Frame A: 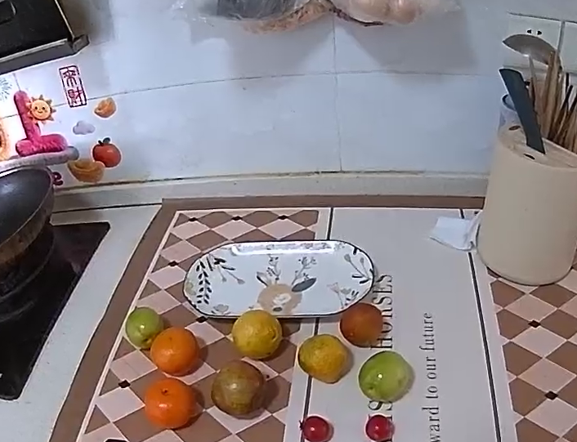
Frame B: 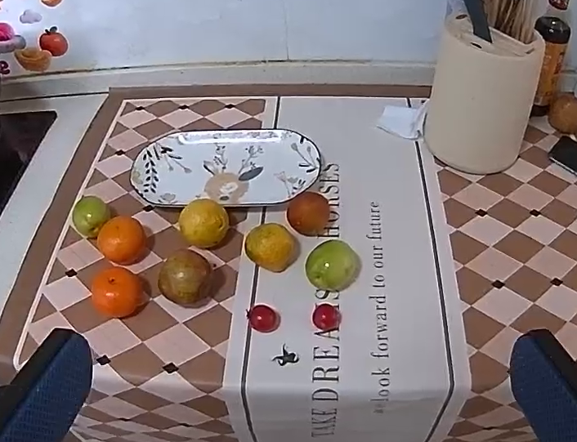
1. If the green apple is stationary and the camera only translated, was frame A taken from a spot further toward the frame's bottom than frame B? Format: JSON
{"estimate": "no"}
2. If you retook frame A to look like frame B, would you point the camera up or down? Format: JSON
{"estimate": "down"}
